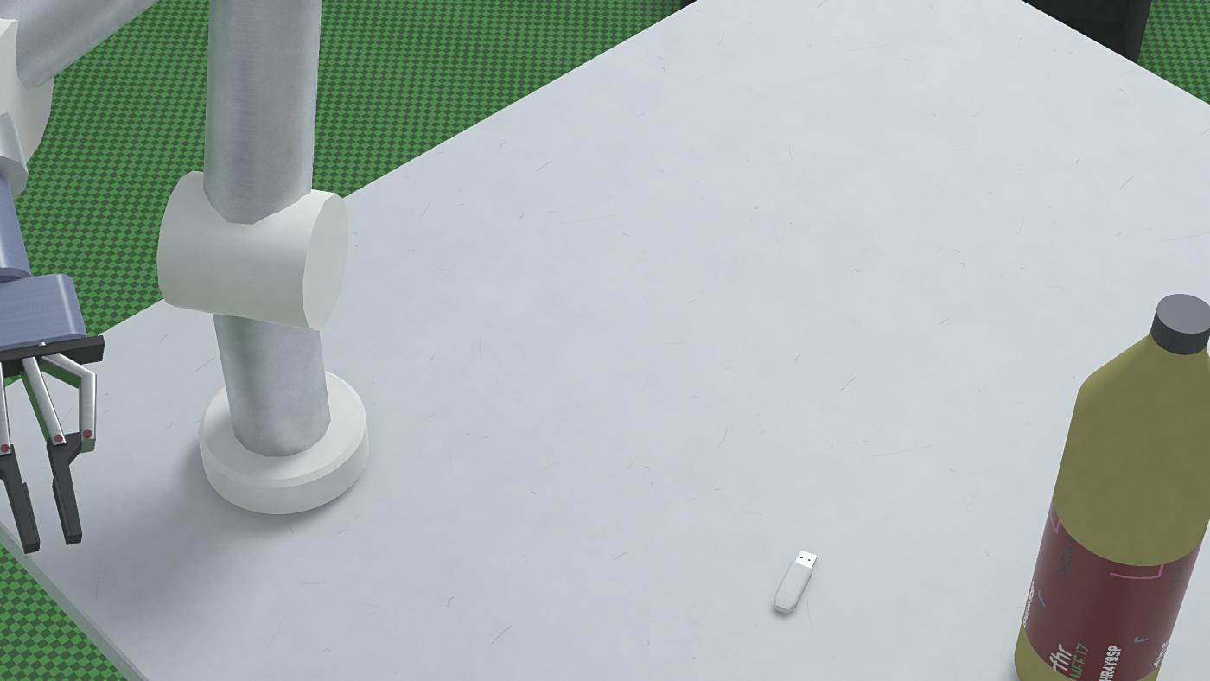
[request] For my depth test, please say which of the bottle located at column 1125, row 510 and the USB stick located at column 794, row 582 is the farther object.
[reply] the USB stick
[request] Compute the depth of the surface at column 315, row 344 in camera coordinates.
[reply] 1.33m
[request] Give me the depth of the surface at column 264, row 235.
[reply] 1.24m
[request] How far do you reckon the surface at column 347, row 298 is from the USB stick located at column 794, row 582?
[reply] 0.42m
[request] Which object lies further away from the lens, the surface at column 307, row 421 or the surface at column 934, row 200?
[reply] the surface at column 934, row 200
